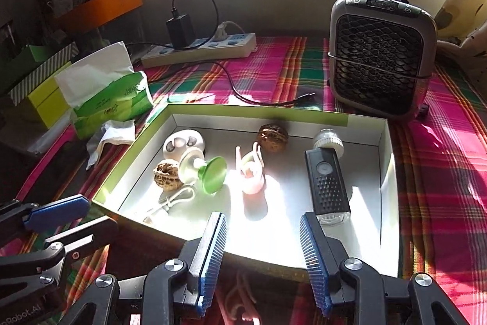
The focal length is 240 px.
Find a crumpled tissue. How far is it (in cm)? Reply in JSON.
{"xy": [110, 140], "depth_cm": 25.4}
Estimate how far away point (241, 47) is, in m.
0.402
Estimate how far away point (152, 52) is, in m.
0.471
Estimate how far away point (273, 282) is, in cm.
15.0
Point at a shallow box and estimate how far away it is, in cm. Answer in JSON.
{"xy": [390, 170], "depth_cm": 16.8}
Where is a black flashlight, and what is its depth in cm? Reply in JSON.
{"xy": [327, 183], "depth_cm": 17.3}
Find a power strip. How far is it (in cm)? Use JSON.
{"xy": [200, 50], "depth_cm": 42.1}
